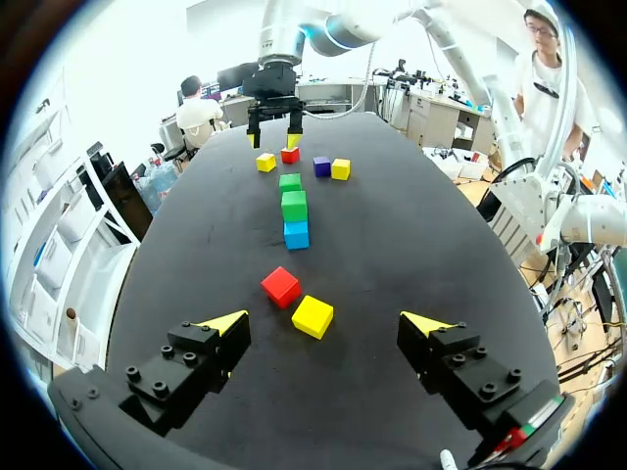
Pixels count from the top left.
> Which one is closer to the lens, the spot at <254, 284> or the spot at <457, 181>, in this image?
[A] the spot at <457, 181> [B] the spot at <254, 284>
B
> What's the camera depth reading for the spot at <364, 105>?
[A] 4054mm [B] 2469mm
B
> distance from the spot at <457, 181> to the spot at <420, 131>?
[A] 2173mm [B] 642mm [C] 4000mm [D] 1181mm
B
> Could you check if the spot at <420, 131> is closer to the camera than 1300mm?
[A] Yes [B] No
B
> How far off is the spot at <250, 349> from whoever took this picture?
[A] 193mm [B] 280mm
A
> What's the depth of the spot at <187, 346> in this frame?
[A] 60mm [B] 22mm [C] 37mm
A
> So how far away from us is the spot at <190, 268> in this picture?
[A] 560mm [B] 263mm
B
